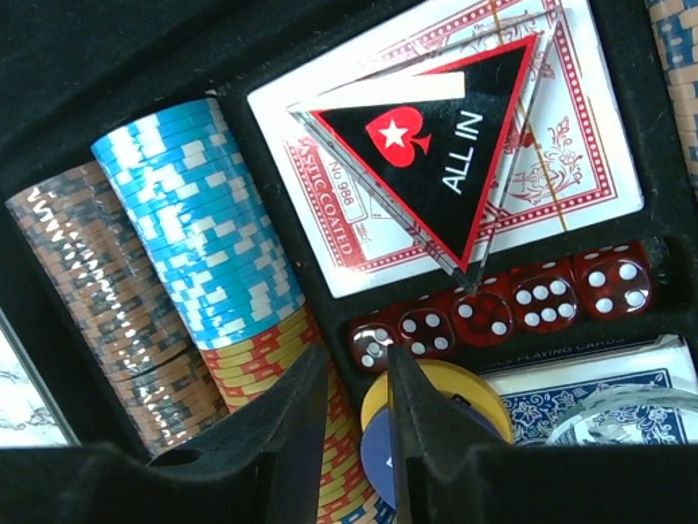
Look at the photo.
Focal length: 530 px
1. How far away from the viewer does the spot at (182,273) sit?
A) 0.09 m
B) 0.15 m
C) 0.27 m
B) 0.15 m
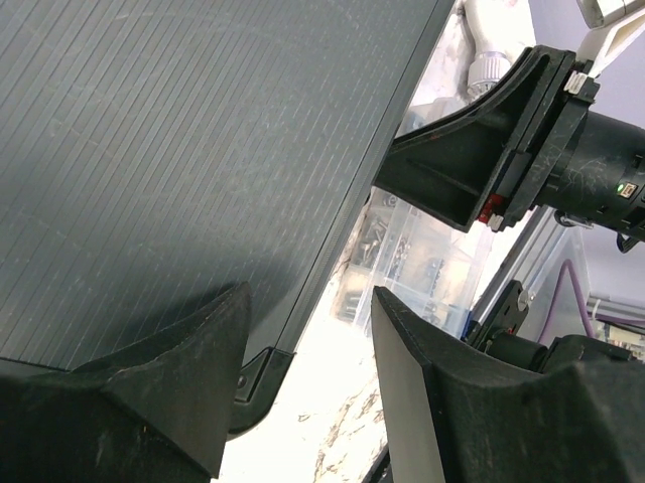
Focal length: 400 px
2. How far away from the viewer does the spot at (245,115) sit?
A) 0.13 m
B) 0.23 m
A) 0.13 m
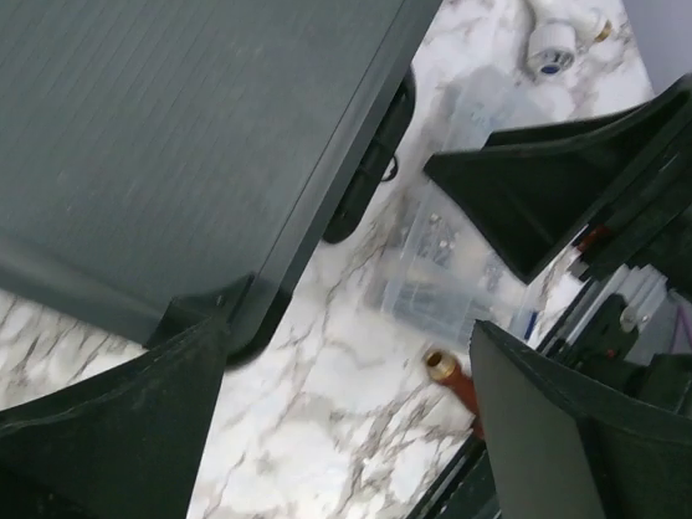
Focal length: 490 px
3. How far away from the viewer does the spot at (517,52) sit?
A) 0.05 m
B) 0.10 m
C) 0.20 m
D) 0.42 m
D) 0.42 m
